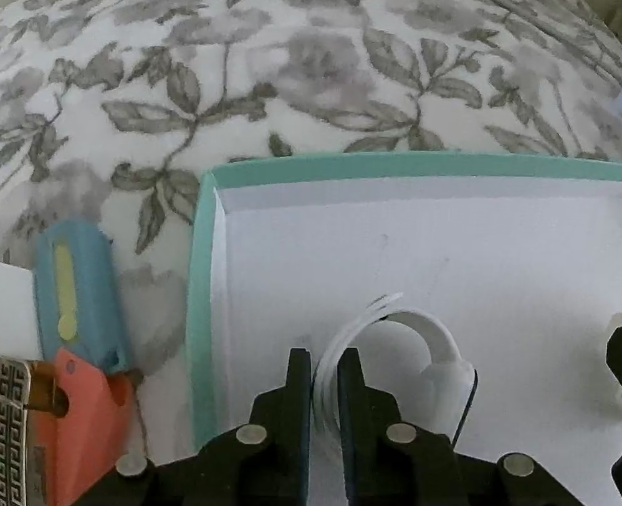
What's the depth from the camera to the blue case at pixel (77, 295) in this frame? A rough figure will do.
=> roughly 0.13 meters
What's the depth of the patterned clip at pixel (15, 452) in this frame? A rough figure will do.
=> roughly 0.09 meters
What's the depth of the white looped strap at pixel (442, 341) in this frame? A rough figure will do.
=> roughly 0.12 meters
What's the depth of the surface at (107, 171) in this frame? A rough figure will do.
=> roughly 0.17 meters
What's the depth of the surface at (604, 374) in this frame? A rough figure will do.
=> roughly 0.13 meters
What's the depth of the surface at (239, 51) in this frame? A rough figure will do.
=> roughly 0.20 meters
